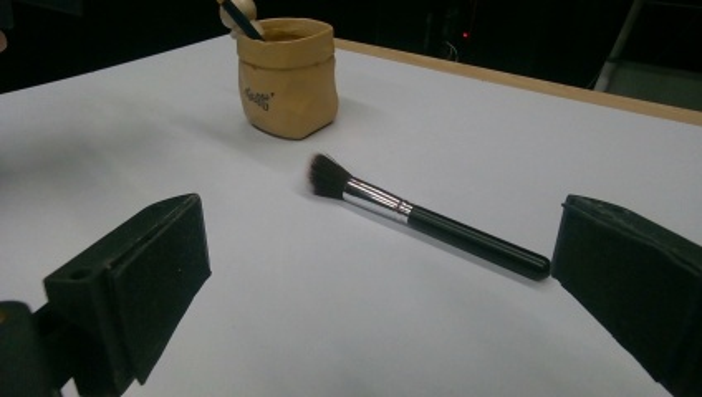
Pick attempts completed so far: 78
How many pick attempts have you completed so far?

I have completed 78 pick attempts so far.

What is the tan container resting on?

The tan container is resting on a white tabletop.

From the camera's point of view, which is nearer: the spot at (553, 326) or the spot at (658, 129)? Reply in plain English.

It's the spot at (553, 326).

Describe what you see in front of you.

A makeup brush with a dark handle lies on a white table between two dark gripper fingers, with a tan container holding something behind it.

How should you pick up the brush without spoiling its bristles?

Grip it gently by the handle and keep your fingers away from the bristles.

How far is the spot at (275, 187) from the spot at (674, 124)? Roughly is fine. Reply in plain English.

326 mm

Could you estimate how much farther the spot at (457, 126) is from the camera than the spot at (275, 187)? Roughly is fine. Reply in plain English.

About 61 mm further away.

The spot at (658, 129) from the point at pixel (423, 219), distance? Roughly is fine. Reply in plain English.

They're about 239 mm apart.

